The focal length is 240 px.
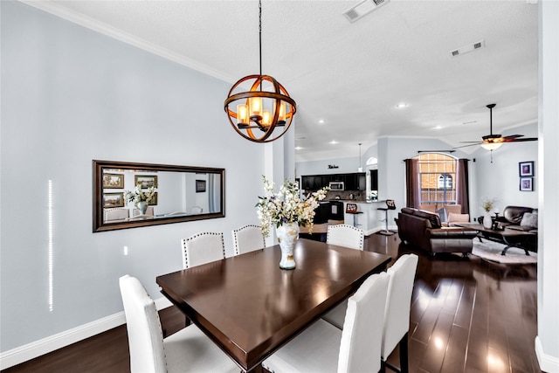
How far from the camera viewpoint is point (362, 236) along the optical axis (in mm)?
2521

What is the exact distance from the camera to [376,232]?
7164 millimetres

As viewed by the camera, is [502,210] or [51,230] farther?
[502,210]

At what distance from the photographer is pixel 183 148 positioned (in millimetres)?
2850

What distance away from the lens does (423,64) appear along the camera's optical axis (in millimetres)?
3053

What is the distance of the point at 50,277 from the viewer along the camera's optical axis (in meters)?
2.00

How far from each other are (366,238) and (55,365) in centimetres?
595

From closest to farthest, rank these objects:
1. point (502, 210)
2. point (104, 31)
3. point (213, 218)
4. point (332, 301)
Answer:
point (332, 301) < point (104, 31) < point (213, 218) < point (502, 210)

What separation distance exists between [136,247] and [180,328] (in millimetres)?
932

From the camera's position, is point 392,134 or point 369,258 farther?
point 392,134

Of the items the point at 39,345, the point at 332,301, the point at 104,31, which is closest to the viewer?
the point at 332,301

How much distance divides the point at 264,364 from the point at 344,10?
2788 mm

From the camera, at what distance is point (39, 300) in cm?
196

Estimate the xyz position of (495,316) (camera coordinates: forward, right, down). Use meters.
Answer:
(2.49, 2.28, 1.37)

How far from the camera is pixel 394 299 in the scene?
139 centimetres

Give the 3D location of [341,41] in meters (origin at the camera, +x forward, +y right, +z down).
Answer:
(2.55, 0.68, -1.57)

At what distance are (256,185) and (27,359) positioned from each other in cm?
281

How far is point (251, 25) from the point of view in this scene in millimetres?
2268

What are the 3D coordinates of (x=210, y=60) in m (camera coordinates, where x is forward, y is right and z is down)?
(2.89, -0.84, -1.54)

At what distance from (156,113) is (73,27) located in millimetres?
946

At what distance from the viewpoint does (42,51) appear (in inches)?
78.5

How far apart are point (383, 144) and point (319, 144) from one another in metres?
2.27

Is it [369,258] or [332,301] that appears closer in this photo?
[332,301]
